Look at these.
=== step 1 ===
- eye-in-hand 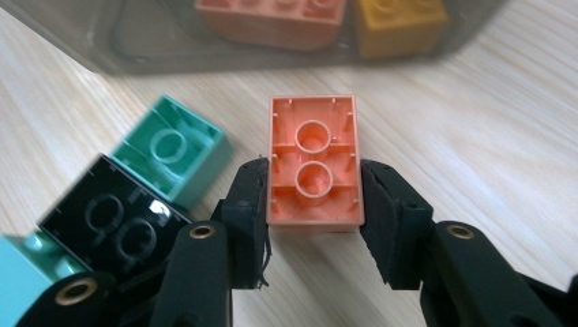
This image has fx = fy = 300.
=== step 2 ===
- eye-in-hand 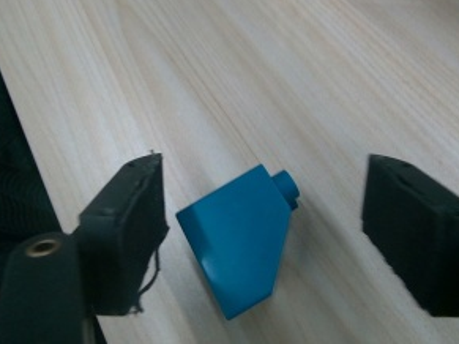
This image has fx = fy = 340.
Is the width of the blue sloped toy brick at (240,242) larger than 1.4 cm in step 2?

Yes

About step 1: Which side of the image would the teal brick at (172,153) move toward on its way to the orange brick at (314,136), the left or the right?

Right

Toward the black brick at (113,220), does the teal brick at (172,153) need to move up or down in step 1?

Down

